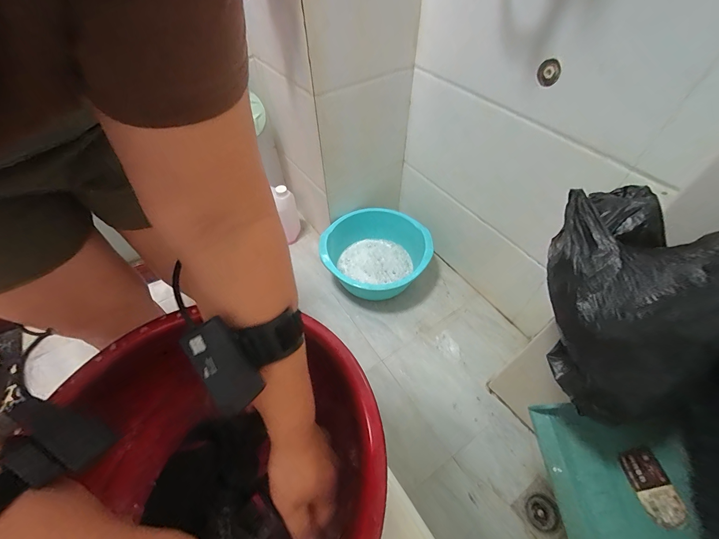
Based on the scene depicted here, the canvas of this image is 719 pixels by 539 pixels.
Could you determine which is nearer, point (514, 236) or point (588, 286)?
point (588, 286)

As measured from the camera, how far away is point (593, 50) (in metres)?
0.50

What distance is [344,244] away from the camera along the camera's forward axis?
110.4 cm

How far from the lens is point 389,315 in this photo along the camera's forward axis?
1.00 meters

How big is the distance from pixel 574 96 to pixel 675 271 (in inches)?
19.48

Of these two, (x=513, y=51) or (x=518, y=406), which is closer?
(x=513, y=51)

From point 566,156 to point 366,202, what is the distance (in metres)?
0.61

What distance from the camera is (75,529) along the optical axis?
0.22 meters

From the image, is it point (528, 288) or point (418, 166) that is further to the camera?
point (418, 166)

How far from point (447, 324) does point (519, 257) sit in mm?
296

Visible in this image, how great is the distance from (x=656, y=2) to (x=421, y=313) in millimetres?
808

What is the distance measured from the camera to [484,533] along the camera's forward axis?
0.67 m

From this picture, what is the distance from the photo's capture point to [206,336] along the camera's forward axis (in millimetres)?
227

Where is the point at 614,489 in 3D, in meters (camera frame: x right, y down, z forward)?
(0.353, 0.305, 0.427)

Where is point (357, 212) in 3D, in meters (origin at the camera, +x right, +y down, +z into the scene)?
(-0.007, -0.201, 1.095)

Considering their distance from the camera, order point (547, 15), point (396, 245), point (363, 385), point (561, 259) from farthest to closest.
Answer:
point (396, 245)
point (547, 15)
point (561, 259)
point (363, 385)

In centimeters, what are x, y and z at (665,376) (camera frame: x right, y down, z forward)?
(30.0, 10.5, 30.3)

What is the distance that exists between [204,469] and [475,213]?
0.84 meters

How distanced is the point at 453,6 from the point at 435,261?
2.289 feet

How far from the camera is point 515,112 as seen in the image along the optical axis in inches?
25.73

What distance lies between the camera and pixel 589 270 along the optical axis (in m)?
0.36

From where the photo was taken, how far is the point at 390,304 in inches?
40.18

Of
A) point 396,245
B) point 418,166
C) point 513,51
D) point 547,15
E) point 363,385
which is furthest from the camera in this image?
point 396,245
